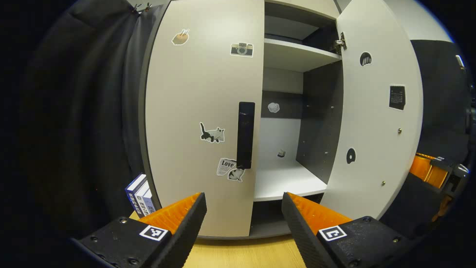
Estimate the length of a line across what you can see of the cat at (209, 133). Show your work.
Actual size ≈ 4.8 cm
Endpoints: (201, 131), (224, 138)
Size in pixels = √((224 - 201)² + (138 - 131)²) = 24 px
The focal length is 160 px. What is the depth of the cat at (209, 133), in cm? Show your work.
Depth = focal length × actual size / size in pixels = 160 × 4.8 / 24 = 32.0 cm
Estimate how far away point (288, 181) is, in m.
0.463
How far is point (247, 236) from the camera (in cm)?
38.3
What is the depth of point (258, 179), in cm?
47.6
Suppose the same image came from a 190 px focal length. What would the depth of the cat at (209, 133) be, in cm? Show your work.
Depth = focal length × actual size / size in pixels = 190 × 4.8 / 24 = 38.0 cm
